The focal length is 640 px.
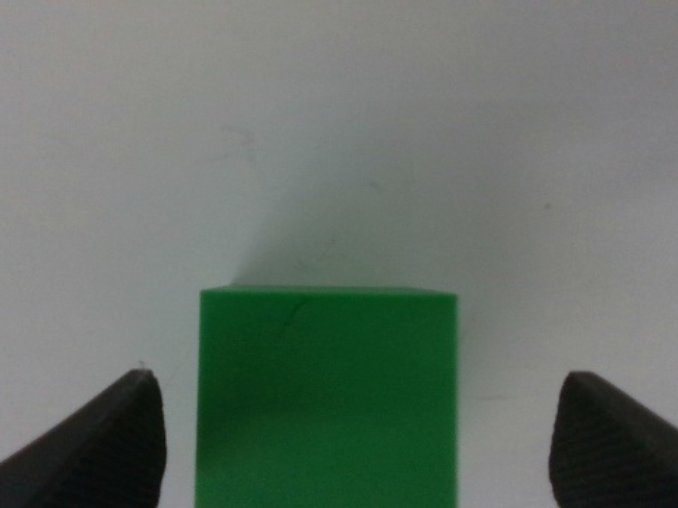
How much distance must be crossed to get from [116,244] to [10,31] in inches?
2.38

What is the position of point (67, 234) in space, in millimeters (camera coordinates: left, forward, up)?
(69, 159, 5)

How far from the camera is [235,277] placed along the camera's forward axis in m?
0.163

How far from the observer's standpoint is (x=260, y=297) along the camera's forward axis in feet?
0.373

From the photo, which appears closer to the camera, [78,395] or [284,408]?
[284,408]

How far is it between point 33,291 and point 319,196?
0.076m

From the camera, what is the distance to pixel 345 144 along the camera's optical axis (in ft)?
0.550

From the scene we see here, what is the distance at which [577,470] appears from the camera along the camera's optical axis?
0.361 ft

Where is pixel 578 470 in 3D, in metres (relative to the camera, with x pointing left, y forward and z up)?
(-0.040, 0.110, -0.037)

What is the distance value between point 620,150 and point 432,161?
0.168 feet

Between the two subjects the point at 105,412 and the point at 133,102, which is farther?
the point at 133,102

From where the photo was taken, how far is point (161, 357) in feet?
0.529

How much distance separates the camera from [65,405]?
15.9 centimetres

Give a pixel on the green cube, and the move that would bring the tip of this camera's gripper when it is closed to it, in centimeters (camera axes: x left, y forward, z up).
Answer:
(328, 391), offset (0.4, -0.6, 0.8)

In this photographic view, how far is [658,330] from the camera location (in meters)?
0.174

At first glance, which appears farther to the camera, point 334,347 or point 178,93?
point 178,93

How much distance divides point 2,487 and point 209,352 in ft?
0.138

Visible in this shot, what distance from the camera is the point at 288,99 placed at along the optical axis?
0.167 metres
